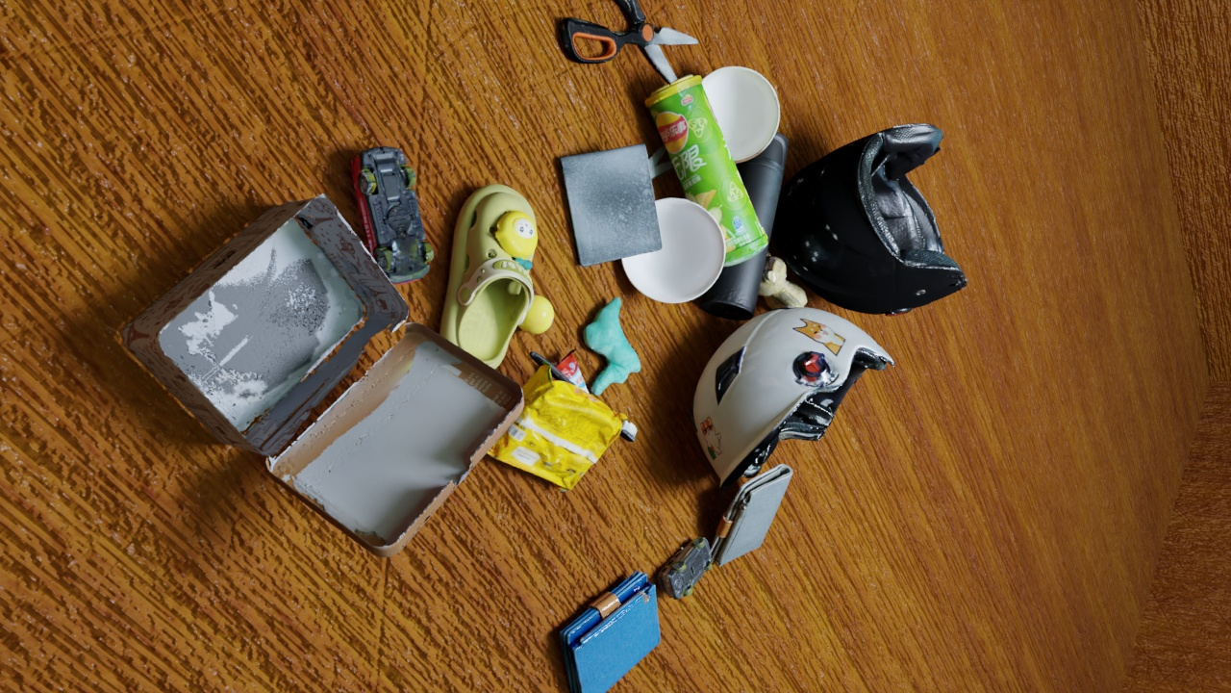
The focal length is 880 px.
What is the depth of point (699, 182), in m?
1.001
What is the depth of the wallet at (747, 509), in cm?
113.8
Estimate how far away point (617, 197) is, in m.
0.957
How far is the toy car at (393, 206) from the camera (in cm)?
78.4
